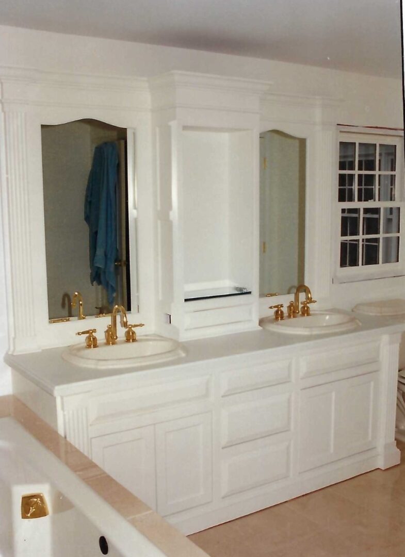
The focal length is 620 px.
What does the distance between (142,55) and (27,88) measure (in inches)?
22.5

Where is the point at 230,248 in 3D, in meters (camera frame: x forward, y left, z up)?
(2.97, -0.13, 0.14)

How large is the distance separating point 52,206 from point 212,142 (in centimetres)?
81

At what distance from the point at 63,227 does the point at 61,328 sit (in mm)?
415

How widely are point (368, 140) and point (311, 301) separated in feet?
3.32

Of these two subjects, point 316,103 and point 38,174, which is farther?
point 316,103

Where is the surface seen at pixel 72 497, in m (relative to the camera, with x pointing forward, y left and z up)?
(1.81, 0.38, -0.64)

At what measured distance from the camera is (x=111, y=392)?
225 centimetres

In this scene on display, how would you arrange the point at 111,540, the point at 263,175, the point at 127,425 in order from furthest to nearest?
the point at 263,175 > the point at 127,425 > the point at 111,540

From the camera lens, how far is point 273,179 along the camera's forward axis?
3125 mm

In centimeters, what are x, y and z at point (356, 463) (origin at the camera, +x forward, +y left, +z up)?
(302, -75, -90)

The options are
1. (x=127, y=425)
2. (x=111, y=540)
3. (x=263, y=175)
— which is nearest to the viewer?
(x=111, y=540)

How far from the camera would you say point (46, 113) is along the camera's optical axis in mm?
2453

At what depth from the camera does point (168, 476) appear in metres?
2.42

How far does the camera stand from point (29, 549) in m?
1.98

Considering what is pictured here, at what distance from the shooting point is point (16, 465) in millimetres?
2113

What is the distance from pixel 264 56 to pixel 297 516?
6.88 feet

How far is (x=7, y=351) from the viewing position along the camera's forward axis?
2477 millimetres

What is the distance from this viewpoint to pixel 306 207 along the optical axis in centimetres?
323

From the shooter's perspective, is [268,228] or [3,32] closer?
[3,32]

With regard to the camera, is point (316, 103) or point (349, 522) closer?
point (349, 522)

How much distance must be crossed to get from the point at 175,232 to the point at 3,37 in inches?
39.2

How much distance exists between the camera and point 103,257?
8.76 ft
